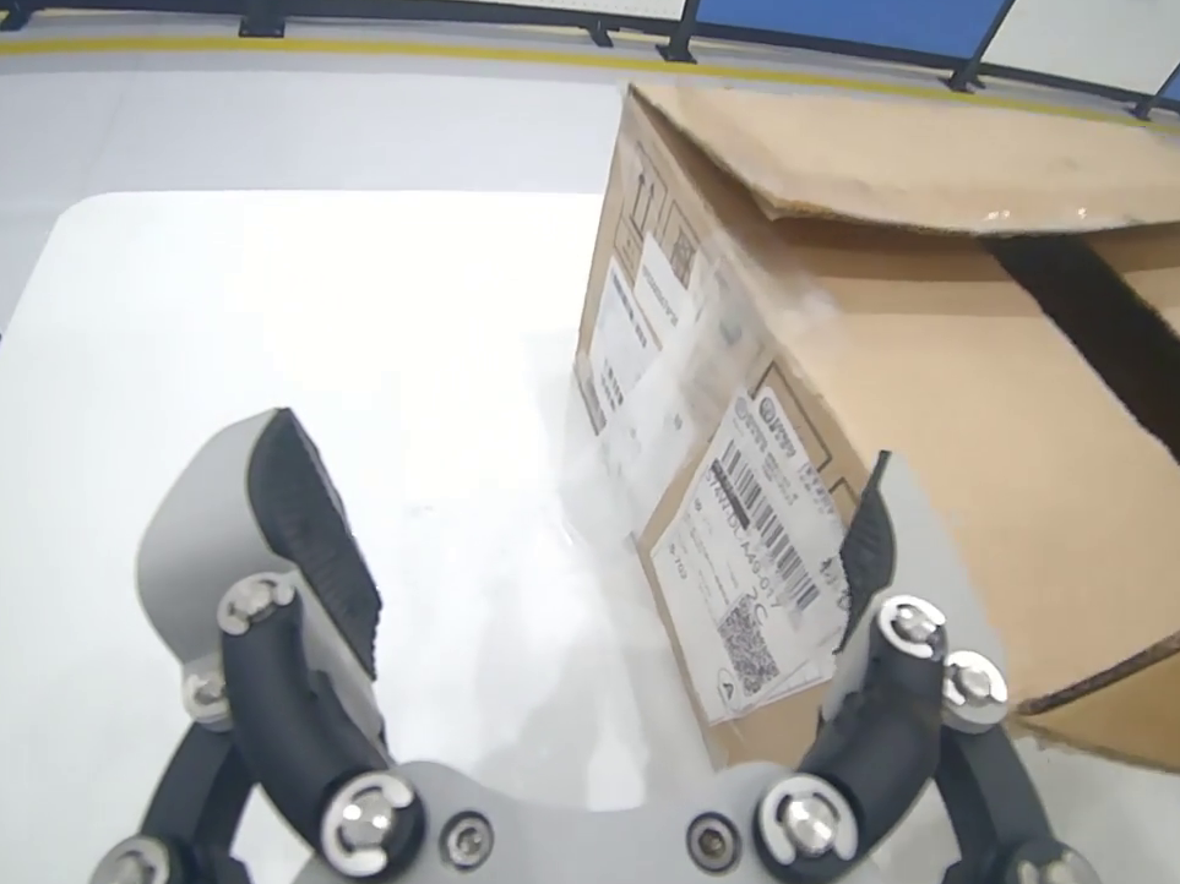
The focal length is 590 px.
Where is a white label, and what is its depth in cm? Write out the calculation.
Pixel: (749, 571)
Endpoints: (712, 441), (795, 688)
Size in the image = √((795 - 712)² + (688 - 441)²) = 261 px
Real size ≈ 8.1 cm
Depth = focal length · real size / size in the image = 590 · 8.1 / 261 = 18.3 cm
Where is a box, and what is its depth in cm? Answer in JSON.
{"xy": [1026, 306], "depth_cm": 19.0}
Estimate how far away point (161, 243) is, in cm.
35.9
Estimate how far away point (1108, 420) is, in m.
0.164
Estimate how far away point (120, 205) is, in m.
0.373
